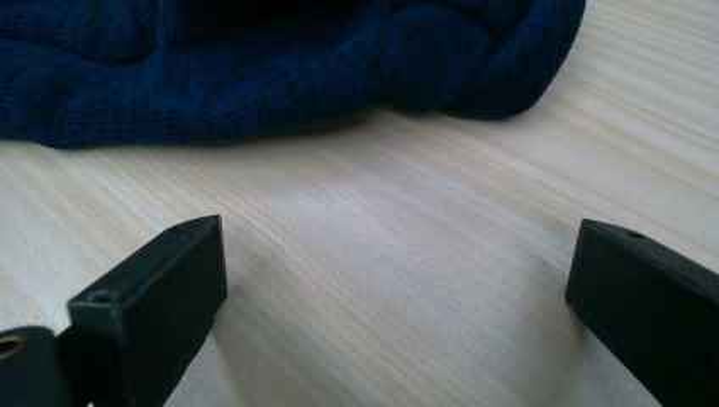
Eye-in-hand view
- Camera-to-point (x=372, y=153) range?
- about 4.7 in
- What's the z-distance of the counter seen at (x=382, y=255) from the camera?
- about 4.1 in
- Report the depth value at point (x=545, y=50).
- about 4.4 in
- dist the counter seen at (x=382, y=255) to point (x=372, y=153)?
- about 1.4 in
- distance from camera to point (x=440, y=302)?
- about 3.9 in
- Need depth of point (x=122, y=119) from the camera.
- about 4.7 in
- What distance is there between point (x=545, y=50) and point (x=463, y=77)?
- about 1.0 in
